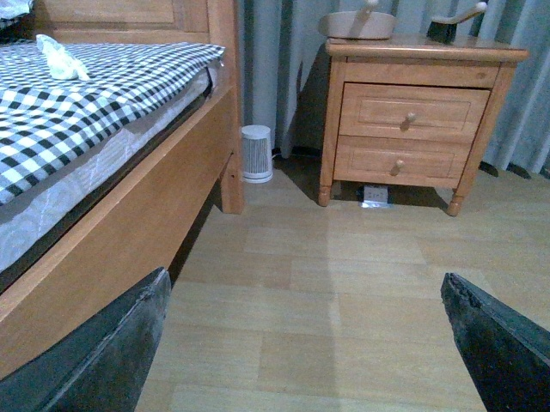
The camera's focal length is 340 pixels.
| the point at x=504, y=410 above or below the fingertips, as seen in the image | Below. |
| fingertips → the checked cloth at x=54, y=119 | 32.0 centimetres. |
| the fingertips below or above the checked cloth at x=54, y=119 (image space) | Below. |
